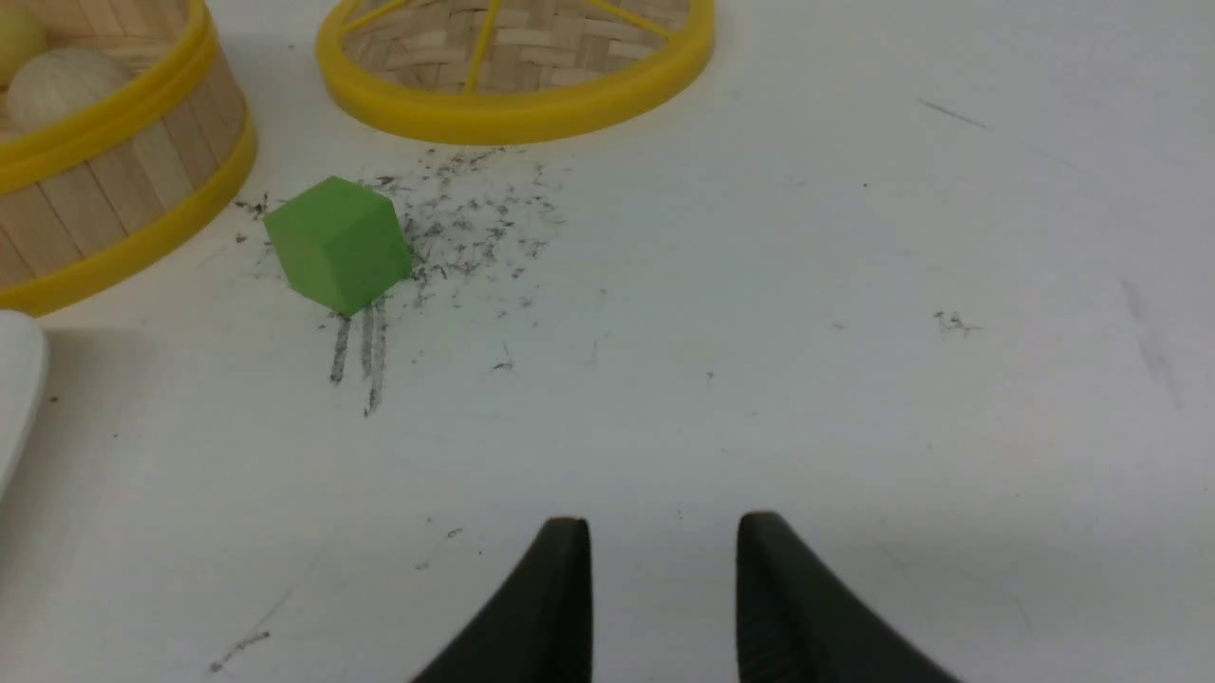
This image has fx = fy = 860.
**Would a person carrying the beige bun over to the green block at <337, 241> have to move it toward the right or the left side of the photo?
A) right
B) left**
A) right

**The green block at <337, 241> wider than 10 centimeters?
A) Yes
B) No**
B) No

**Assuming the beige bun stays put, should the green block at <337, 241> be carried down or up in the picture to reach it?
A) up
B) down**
A) up

